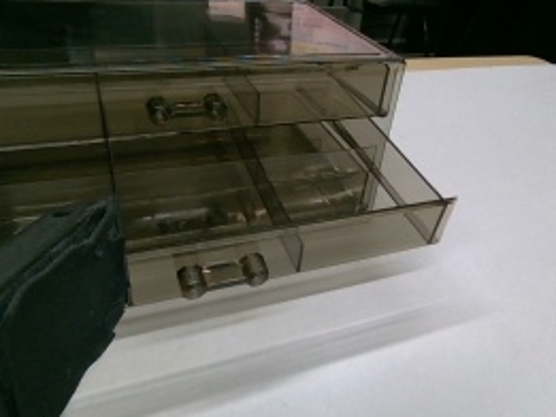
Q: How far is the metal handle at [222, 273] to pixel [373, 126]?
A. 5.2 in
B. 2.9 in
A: A. 5.2 in
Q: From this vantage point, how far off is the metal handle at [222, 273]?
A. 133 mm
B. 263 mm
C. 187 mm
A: C. 187 mm
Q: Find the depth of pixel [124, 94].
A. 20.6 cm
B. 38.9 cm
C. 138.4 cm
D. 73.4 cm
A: A. 20.6 cm
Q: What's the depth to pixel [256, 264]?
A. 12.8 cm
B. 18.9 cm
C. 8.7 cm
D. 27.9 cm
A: B. 18.9 cm
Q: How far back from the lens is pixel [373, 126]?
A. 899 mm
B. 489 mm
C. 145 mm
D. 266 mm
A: D. 266 mm
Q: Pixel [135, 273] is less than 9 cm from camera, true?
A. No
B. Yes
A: A. No
